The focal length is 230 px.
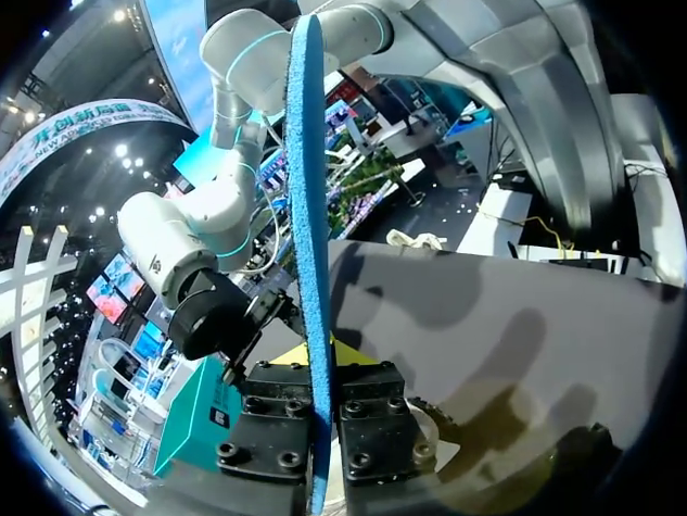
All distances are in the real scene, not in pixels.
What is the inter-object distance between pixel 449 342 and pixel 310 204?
292mm

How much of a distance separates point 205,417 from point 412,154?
367.6 cm

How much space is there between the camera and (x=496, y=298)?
0.26 metres

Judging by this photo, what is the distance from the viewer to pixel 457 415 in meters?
0.19

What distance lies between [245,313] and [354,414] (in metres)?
0.18

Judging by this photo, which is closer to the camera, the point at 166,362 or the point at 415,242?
the point at 415,242

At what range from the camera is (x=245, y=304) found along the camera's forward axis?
220 mm

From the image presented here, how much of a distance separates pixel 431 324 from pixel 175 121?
18.913ft

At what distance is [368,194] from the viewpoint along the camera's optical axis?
8.052 feet

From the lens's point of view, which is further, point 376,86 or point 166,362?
point 166,362

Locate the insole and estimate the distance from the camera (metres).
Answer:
(304, 214), 0.055 metres

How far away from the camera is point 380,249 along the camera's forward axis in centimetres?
60.4

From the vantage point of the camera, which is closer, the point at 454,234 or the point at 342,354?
the point at 342,354

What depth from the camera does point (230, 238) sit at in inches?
13.07

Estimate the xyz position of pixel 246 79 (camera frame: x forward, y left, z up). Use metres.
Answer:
(0.211, 0.122, 0.231)

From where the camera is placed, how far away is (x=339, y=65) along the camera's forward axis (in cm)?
27.2

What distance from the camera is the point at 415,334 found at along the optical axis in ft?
1.07

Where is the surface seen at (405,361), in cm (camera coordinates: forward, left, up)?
(30.3, -9.1, -15.0)
